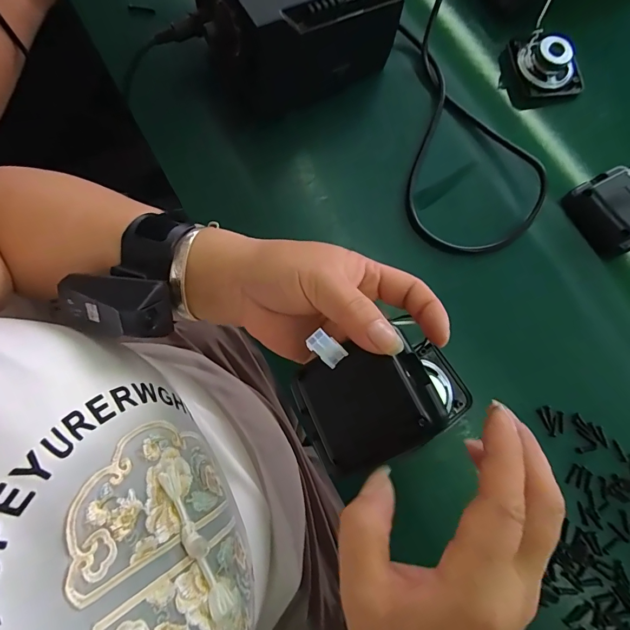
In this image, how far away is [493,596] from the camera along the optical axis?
0.145 metres

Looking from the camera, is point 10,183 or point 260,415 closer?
point 10,183

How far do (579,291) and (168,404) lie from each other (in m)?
0.339

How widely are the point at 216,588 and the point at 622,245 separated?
399 mm

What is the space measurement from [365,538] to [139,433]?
0.419 feet

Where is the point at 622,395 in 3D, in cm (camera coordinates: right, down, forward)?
(24.9, 6.6, 31.6)

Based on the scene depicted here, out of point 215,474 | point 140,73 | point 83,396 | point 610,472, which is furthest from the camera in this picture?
point 140,73

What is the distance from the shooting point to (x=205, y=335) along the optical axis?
1.640 feet

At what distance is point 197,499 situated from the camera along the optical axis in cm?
22.4

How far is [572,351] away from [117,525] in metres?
0.341

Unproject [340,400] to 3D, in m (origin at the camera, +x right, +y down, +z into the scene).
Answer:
(0.014, 0.048, 0.218)

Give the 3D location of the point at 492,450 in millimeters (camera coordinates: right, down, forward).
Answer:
(74, 57, 163)

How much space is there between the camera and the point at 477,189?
0.349 metres

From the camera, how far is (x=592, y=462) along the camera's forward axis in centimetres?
29.9

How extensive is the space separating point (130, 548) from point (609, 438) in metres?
0.341

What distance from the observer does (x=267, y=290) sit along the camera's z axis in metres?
0.220

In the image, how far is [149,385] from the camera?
0.234m

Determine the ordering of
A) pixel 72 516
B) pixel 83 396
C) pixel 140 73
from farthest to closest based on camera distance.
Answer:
pixel 140 73 > pixel 83 396 > pixel 72 516

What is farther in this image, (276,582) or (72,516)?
(276,582)

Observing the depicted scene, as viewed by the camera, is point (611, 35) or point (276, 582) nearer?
point (276, 582)

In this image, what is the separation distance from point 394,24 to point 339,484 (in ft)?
1.212

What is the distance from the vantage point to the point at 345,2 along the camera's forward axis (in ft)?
0.958

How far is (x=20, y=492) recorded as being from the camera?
0.160 m
